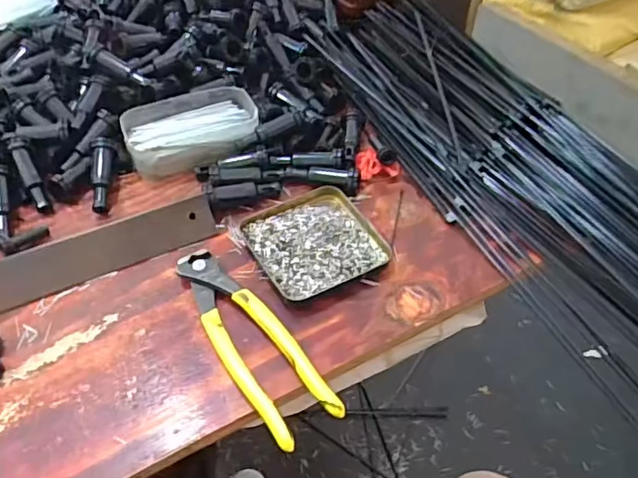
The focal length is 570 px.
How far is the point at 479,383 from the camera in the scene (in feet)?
3.777

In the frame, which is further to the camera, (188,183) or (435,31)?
(435,31)

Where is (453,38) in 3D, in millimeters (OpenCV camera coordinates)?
(140, -209, 592)

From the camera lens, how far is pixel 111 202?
1.601ft

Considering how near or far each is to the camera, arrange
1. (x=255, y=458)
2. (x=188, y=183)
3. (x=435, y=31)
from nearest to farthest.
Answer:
1. (x=188, y=183)
2. (x=435, y=31)
3. (x=255, y=458)

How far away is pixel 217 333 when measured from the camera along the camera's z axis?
1.284 feet

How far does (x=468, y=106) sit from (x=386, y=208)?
0.443 ft

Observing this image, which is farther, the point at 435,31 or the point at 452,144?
the point at 435,31

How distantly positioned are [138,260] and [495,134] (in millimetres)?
330

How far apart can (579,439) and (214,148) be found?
36.13 inches

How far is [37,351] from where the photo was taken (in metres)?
0.392

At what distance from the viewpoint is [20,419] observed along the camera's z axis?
0.359 metres

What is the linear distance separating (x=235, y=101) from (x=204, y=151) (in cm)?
6.5

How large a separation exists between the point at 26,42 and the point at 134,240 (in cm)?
28.9

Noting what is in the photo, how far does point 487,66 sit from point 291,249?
28.7cm

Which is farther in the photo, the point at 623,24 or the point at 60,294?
the point at 623,24

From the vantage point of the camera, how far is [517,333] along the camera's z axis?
115.2cm

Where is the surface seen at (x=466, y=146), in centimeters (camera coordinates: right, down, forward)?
(13.4, -8.4, 51.6)

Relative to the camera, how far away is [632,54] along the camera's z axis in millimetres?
1302

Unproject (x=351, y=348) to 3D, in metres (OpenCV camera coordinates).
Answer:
(0.023, 0.077, 0.399)

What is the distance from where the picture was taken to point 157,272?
1.434 feet

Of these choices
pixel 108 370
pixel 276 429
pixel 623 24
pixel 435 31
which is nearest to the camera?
pixel 276 429

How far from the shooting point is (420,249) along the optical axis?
463mm
